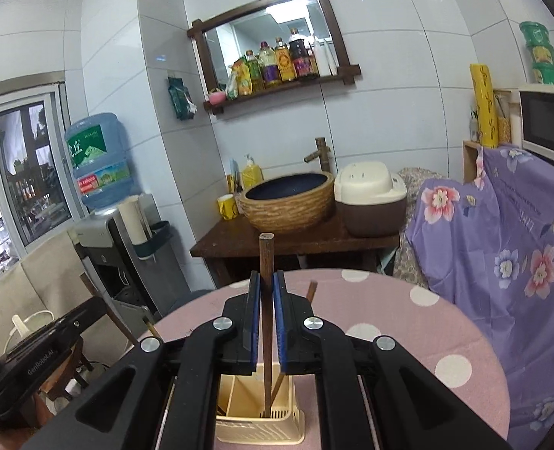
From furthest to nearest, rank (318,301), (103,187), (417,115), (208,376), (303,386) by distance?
(417,115), (103,187), (318,301), (303,386), (208,376)

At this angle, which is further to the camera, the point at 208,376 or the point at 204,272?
the point at 204,272

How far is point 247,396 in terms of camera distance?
0.243 metres

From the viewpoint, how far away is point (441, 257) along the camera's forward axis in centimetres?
57.8

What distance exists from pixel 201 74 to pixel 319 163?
78.6cm

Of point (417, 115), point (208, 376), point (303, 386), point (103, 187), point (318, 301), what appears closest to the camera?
point (208, 376)

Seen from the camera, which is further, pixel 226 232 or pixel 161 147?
pixel 226 232

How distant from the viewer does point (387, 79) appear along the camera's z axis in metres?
0.827

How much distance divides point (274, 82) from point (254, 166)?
421 millimetres

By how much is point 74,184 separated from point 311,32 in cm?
135.4

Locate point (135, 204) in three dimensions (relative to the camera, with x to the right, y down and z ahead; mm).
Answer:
(-502, -72, 725)

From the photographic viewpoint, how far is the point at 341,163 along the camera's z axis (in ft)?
3.494

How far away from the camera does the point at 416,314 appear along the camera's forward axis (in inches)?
15.24

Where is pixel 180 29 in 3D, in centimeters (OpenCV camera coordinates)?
(-49.1, -101.8, 82.7)

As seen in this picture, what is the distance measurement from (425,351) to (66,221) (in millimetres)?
1353

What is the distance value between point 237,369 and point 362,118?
1.107m

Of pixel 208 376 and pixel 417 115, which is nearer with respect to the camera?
pixel 208 376

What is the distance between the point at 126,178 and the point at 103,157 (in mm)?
146

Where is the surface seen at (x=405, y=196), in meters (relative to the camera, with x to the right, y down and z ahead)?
(0.384, -0.082, 0.621)

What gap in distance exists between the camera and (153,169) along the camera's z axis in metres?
0.867

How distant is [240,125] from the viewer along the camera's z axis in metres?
1.101

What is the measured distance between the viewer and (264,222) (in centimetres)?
82.4

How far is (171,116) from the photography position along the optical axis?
83.7 cm
